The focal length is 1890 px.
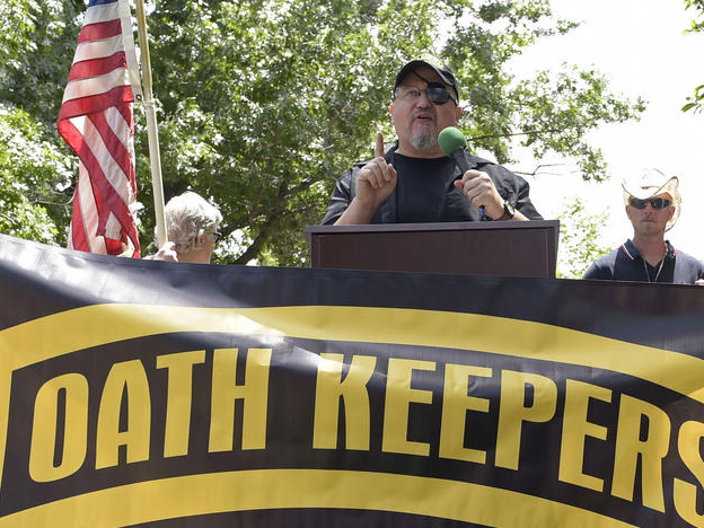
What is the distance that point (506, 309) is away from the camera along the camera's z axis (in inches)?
205

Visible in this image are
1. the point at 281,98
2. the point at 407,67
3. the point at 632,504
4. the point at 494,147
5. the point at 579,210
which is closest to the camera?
the point at 632,504

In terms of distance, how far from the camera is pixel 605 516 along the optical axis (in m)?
4.90

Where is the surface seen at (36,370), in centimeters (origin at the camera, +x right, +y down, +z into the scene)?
(-83, 28, 498)

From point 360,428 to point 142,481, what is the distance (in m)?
0.59

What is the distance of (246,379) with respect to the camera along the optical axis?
16.6 ft

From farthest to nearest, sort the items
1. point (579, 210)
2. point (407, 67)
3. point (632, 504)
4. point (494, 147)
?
1. point (579, 210)
2. point (494, 147)
3. point (407, 67)
4. point (632, 504)

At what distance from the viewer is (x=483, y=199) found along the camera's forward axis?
238 inches

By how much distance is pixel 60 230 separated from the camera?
1116 inches

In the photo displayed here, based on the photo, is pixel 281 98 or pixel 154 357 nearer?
pixel 154 357

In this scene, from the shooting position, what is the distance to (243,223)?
120ft

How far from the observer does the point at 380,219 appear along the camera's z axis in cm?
696

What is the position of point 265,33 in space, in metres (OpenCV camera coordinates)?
(-1.46, -3.90, 31.90)

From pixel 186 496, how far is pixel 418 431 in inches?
25.4

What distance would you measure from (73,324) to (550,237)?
142 centimetres

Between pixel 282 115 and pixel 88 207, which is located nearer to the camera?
pixel 88 207

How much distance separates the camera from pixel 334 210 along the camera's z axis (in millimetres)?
7277

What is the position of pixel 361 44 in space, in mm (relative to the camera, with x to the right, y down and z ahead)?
(164, -3749, 32250)

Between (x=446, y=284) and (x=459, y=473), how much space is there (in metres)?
0.56

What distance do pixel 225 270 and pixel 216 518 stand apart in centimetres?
77

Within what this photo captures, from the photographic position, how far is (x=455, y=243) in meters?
5.75

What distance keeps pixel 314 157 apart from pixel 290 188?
10.5 feet
